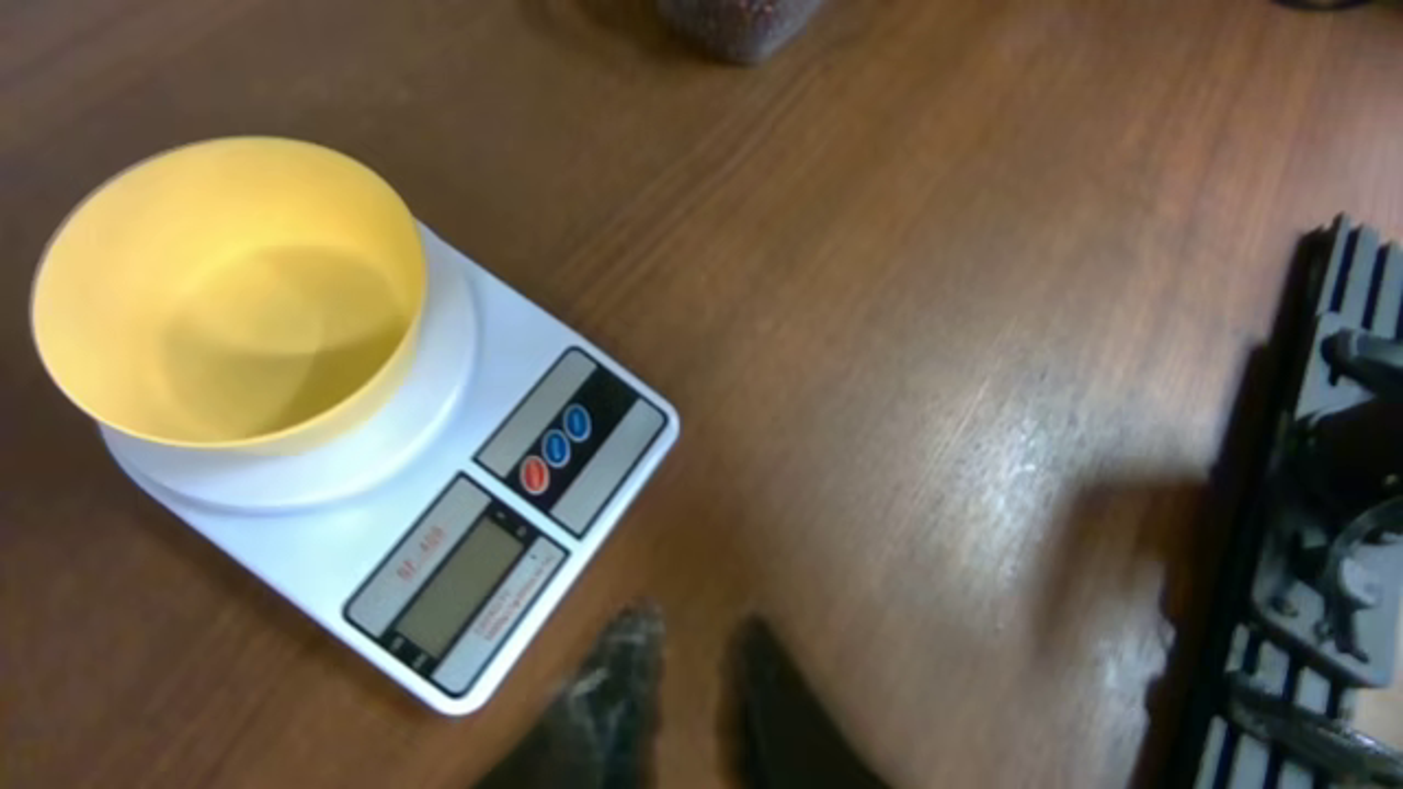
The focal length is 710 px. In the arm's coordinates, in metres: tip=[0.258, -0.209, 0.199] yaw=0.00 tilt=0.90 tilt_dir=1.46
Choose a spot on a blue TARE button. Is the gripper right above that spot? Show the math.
Blue TARE button: pixel (577, 417)
Going straight down, the gripper lands at: (624, 701)
Error right in the picture ≈ -0.027 m
Error up in the picture ≈ 0.112 m
Picture right, in the arm's axes = (cos(yaw), sin(yaw)) = (cos(0.00), sin(0.00)) = (1.000, 0.000)
Picture up, in the arm's axes = (-sin(yaw), cos(yaw)) = (0.000, 1.000)
Move = error right × picture right + error up × picture up = -0.027 × (1.000, 0.000) + 0.112 × (0.000, 1.000) = (-0.027, 0.112) m
Target = tip + move = (0.258, -0.209) + (-0.027, 0.112) = (0.231, -0.097) m
Length of the move = √((-0.027)² + 0.112²) = 0.115 m
Lined up (within 0.02 m)? 0.115 ≥ 0.02, so no
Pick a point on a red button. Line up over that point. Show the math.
Red button: pixel (533, 467)
Going straight down, the gripper lands at: (624, 701)
Error right in the picture ≈ -0.043 m
Error up in the picture ≈ 0.088 m
Picture right, in the arm's axes = (cos(yaw), sin(yaw)) = (cos(0.00), sin(0.00)) = (1.000, 0.000)
Picture up, in the arm's axes = (-sin(yaw), cos(yaw)) = (0.000, 1.000)
Move = error right × picture right + error up × picture up = -0.043 × (1.000, 0.000) + 0.088 × (0.000, 1.000) = (-0.043, 0.088) m
Target = tip + move = (0.258, -0.209) + (-0.043, 0.088) = (0.215, -0.121) m
Length of the move = √((-0.043)² + 0.088²) = 0.098 m
Lined up before moving (within 0.02 m)? 0.098 ≥ 0.02, so no
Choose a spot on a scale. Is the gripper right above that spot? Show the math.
Scale: pixel (426, 529)
Going straight down, the gripper lands at: (624, 701)
Error right in the picture ≈ -0.081 m
Error up in the picture ≈ 0.060 m
Picture right, in the arm's axes = (cos(yaw), sin(yaw)) = (cos(0.00), sin(0.00)) = (1.000, 0.000)
Picture up, in the arm's axes = (-sin(yaw), cos(yaw)) = (0.000, 1.000)
Move = error right × picture right + error up × picture up = -0.081 × (1.000, 0.000) + 0.060 × (0.000, 1.000) = (-0.081, 0.060) m
Target = tip + move = (0.258, -0.209) + (-0.081, 0.060) = (0.177, -0.149) m
Length of the move = √((-0.081)² + 0.060²) = 0.101 m
Lined up (within 0.02 m)? 0.101 ≥ 0.02, so no
